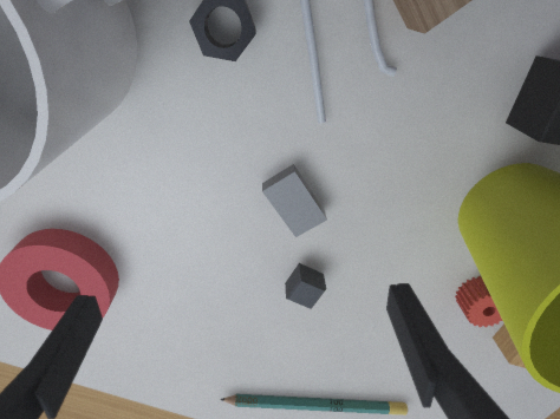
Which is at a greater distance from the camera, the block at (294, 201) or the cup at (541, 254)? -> The block, I'd say.
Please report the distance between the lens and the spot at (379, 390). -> Estimated at 32.0 cm.
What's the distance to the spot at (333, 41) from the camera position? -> Maybe 20.5 cm.
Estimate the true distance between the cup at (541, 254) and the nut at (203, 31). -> Best guess: 16.9 cm.
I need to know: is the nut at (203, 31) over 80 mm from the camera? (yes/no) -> Yes
